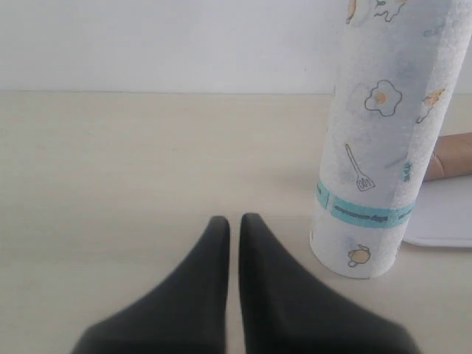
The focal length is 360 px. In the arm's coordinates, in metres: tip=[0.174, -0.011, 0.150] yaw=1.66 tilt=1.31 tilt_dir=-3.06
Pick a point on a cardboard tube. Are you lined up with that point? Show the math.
Cardboard tube: pixel (451, 158)
Where the gripper would land if it went straight down: below the picture
Gap right in the picture: about 0.260 m
Gap up in the picture: about 0.274 m
Picture right, in the arm's axes = (cos(yaw), sin(yaw)) = (cos(1.66), sin(1.66)) = (-0.089, 0.996)
Picture up, in the arm's axes = (-sin(yaw), cos(yaw)) = (-0.996, -0.089)
Move = gap right * picture right + gap up * picture up = 0.260 * (-0.089, 0.996) + 0.274 * (-0.996, -0.089) = (-0.296, 0.235) m
New position = tip + move = (0.174, -0.011) + (-0.296, 0.235) = (-0.122, 0.224) m
Distance to move = sqrt((-0.296)^2 + 0.235^2) = 0.378 m
Lined up (within 0.02 m)? 0.378 >= 0.02, so no
